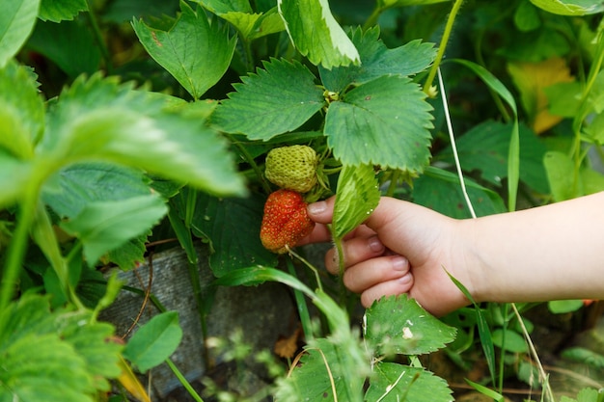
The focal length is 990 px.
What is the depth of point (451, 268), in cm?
54.2
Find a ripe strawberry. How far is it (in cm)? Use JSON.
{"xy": [285, 221], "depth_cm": 50.6}
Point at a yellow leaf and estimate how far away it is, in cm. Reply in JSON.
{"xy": [535, 87], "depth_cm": 70.3}
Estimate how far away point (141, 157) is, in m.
0.34
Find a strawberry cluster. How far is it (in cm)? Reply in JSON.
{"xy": [288, 197], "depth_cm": 50.3}
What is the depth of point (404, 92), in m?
0.48
